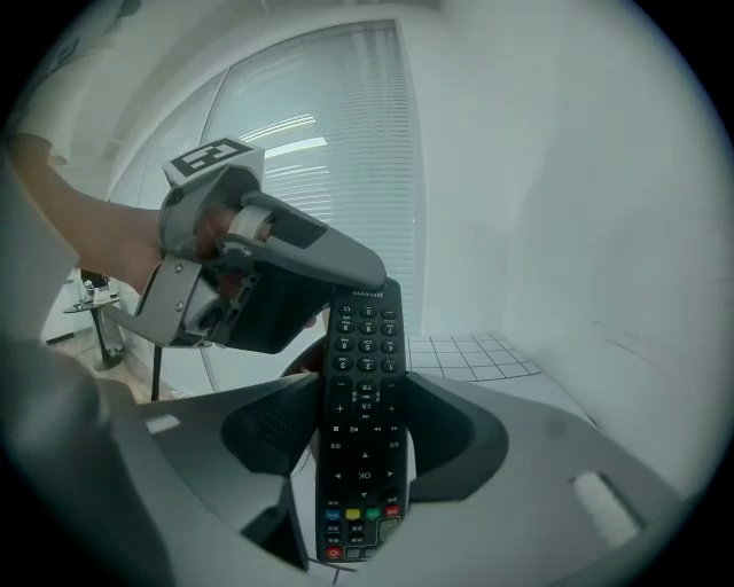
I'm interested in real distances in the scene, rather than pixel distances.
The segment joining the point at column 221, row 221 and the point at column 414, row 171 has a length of 56.5 cm.
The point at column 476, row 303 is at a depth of 49.6 cm.
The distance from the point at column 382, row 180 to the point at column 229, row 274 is 55.6 cm.
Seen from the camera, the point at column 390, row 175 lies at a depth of 49.9 cm.
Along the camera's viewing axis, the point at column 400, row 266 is 55.4 cm out.
